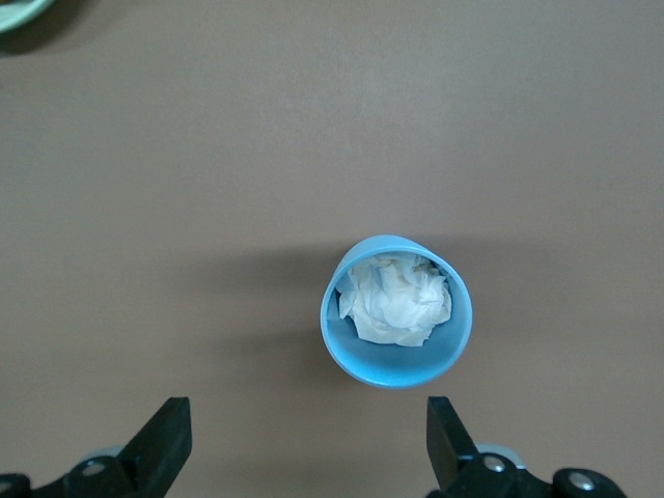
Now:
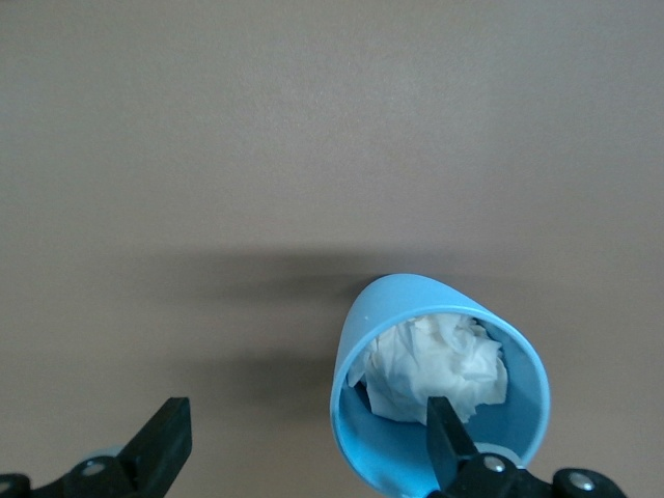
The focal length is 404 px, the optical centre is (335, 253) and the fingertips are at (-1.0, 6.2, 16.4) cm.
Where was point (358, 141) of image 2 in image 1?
[341, 135]
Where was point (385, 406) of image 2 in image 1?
[368, 332]
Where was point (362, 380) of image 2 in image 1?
[349, 313]
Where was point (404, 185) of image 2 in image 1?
[379, 167]
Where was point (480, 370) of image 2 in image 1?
[433, 298]
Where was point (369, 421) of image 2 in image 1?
[356, 342]
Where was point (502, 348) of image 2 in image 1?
[446, 280]
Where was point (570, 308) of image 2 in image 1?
[521, 257]
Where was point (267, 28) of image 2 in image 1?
[264, 53]
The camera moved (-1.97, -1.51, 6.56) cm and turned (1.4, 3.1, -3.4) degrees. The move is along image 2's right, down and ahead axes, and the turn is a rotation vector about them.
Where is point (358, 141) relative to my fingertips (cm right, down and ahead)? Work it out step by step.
Same point in image 1: (341, 135)
Lens distortion: small
With the camera's turn undone = (341, 135) rotated by (-1.4, -3.1, 3.4) degrees = (326, 146)
Parallax in x = 326 - 358 = -32 px
Pixels from centre = 326 - 335 = -9 px
Depth = (focal length × move right - pixels from centre × move ahead) / parallax = (404 × (-1.97) - (-9) × 6.56) / (-32) = (-795.88 - (-59.04)) / (-32) = -736.84 / (-32) = 23.0 cm
Right of the camera = (x - centre x) × depth / focal length = (358 - 335) × 23.0 / 404 = 1.3 cm
Down from the camera = (y - centre y) × depth / focal length = (141 - 253) × 23.0 / 404 = -6.4 cm
Offset = (right, down, depth) - fingertips = (1.3, -6.4, 23.0) - (-1.0, 6.2, 16.4) = (2.3, -12.6, 6.6) cm
Between the fingers? no
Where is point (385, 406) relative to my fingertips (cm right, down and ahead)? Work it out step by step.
Same point in image 1: (368, 332)
Lens distortion: small
With the camera's turn undone = (368, 332) rotated by (-1.4, -3.1, 3.4) degrees = (341, 343)
Parallax in y = 343 - 406 = -63 px
Pixels from centre = 343 - 253 = 90 px
Depth = (focal length × move down - pixels from centre × move ahead) / parallax = (404 × (-1.51) - 90 × 6.56) / (-63) = (-610.04 - 590.4) / (-63) = -1200.44 / (-63) = 19.1 cm
Right of the camera = (x - centre x) × depth / focal length = (385 - 335) × 19.1 / 404 = 2.4 cm
Down from the camera = (y - centre y) × depth / focal length = (406 - 253) × 19.1 / 404 = 7.2 cm
Offset = (right, down, depth) - fingertips = (2.4, 7.2, 19.1) - (-1.0, 6.2, 16.4) = (3.4, 1.0, 2.7) cm
Between the fingers? no
